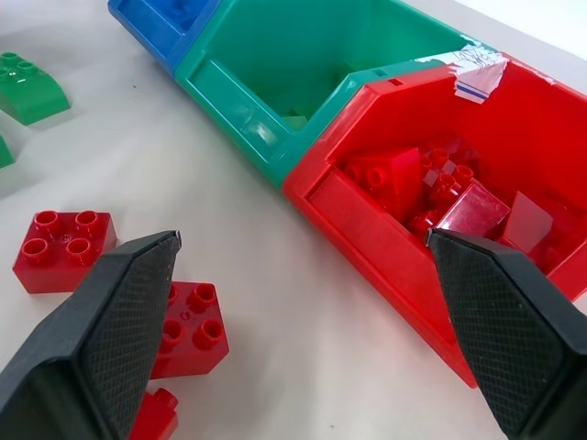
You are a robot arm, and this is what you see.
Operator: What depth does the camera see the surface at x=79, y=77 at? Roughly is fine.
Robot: The surface at x=79, y=77 sits about 271 mm away.
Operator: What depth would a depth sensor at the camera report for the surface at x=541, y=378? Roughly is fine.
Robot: 61 mm, roughly.
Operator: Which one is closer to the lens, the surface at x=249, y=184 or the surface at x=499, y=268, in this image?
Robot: Closer: the surface at x=499, y=268
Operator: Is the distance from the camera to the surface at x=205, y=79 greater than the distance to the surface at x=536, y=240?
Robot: yes
